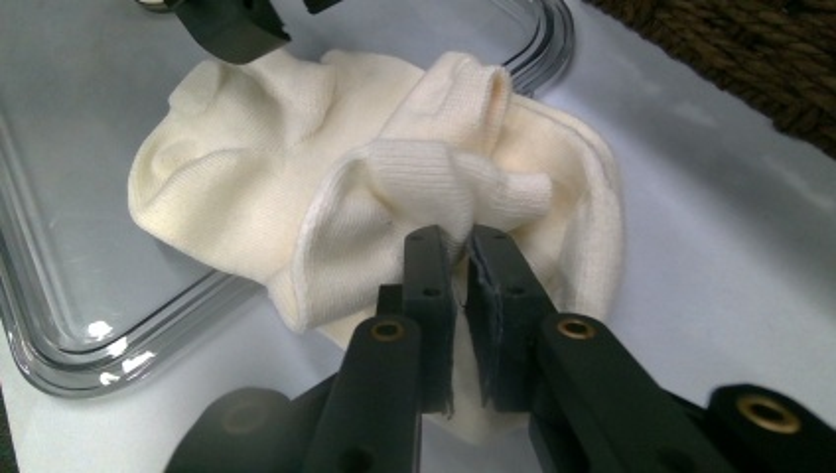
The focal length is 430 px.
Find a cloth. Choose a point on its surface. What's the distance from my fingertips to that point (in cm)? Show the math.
Where the fingertips would meet: at (451, 260), depth: about 11.2 cm
Cloth: at (306, 158), depth: about 10.6 cm
Forward = object depth - fingertip depth = 10.6 - 11.2 = -0.6 cm
Right of the fingertips: about -3.6 cm
Down from the fingertips: about -2.6 cm
Distance = sqrt(forward^2 + right^2 + down^2) = sqrt((-0.6)^2 + (-3.6)^2 + (-2.6)^2) = 4.5 cm
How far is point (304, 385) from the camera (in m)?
0.109
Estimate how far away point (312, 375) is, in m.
0.110
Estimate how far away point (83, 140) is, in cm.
15.6
